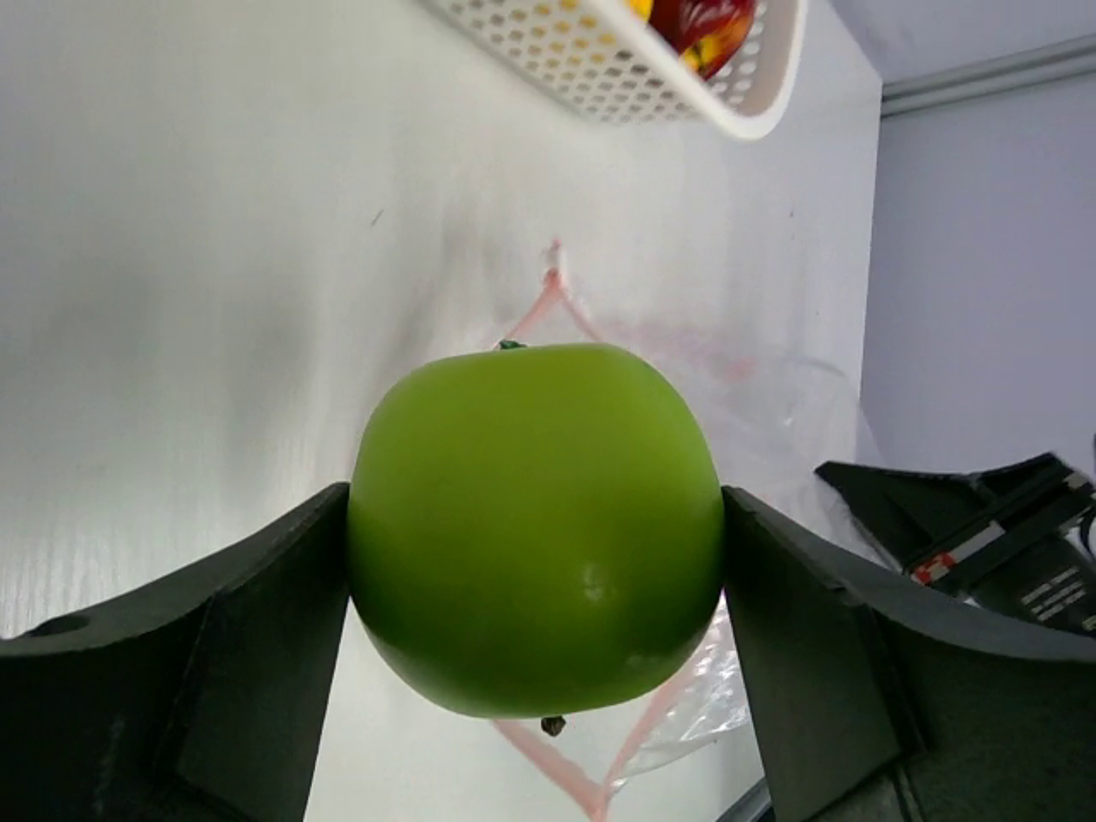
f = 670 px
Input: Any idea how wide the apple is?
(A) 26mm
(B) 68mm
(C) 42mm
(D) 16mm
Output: B
